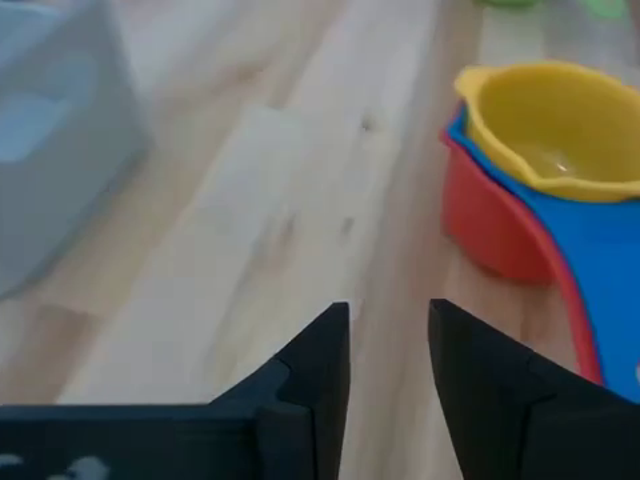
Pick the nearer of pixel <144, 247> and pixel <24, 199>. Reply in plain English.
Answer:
Of pixel <144, 247> and pixel <24, 199>, the lower depth value goes to pixel <24, 199>.
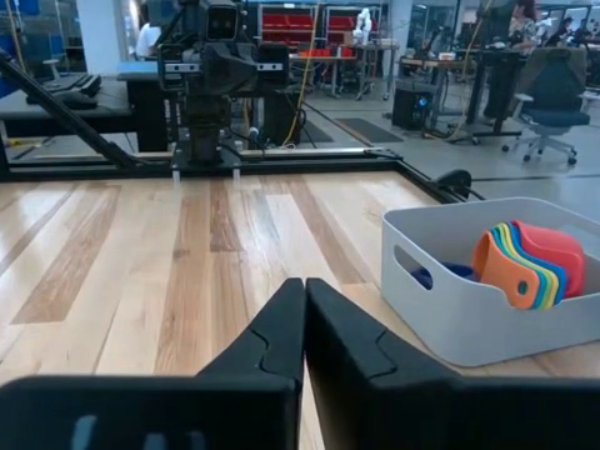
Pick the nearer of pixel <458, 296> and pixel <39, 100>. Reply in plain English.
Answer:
Of pixel <458, 296> and pixel <39, 100>, the lower depth value goes to pixel <458, 296>.
